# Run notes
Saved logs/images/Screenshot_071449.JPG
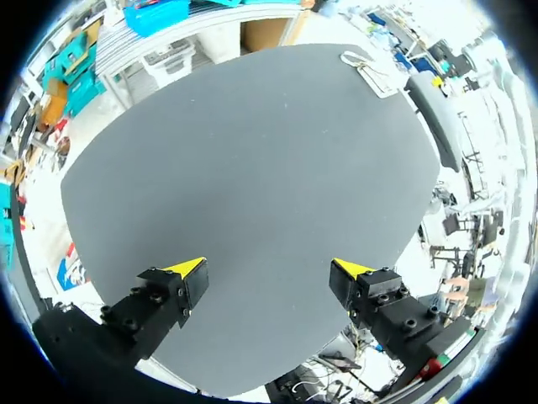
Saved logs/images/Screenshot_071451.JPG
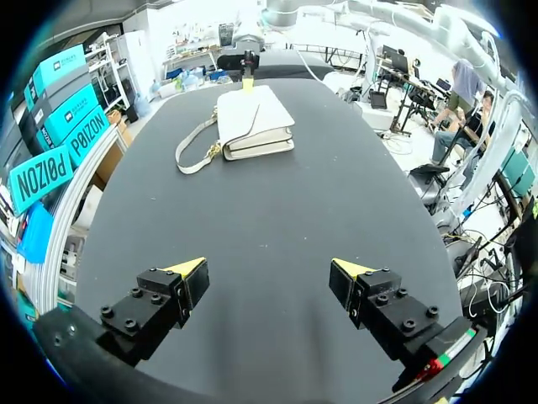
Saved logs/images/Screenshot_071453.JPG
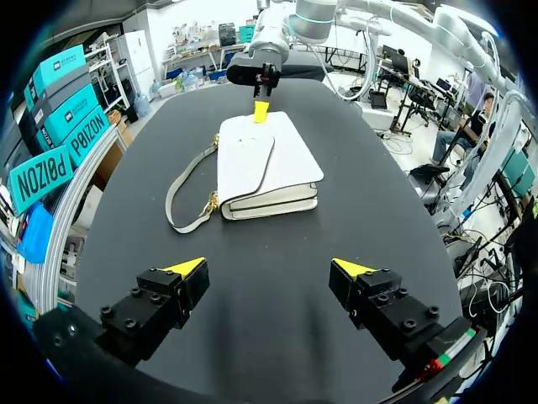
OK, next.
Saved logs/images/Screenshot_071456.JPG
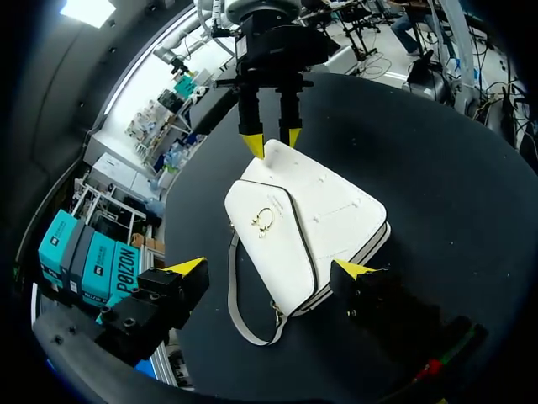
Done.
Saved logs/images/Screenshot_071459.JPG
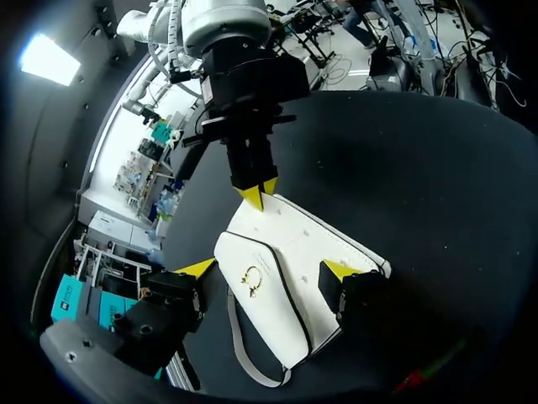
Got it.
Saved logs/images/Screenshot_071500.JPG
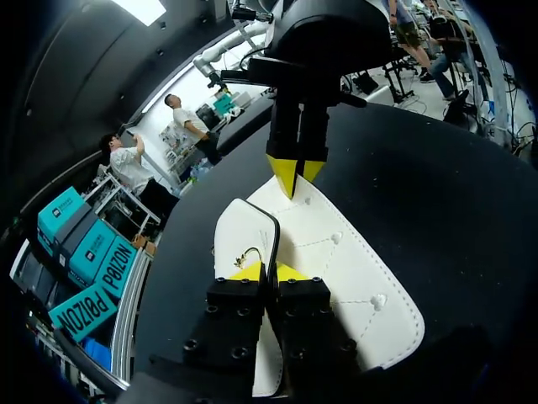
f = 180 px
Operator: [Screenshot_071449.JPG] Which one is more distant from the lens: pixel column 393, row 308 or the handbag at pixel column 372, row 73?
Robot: the handbag at pixel column 372, row 73
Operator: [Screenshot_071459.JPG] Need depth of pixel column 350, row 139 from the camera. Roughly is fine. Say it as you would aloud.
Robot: twenty-two centimetres
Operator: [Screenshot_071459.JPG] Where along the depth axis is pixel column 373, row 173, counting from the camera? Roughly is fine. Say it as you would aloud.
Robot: eighteen centimetres
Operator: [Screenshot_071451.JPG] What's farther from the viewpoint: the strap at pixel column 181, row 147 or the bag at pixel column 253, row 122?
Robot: the strap
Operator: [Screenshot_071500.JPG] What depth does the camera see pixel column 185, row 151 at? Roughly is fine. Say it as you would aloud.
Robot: four hundred thirty-seven centimetres
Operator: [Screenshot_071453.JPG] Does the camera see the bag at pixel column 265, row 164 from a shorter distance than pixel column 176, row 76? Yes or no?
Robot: yes
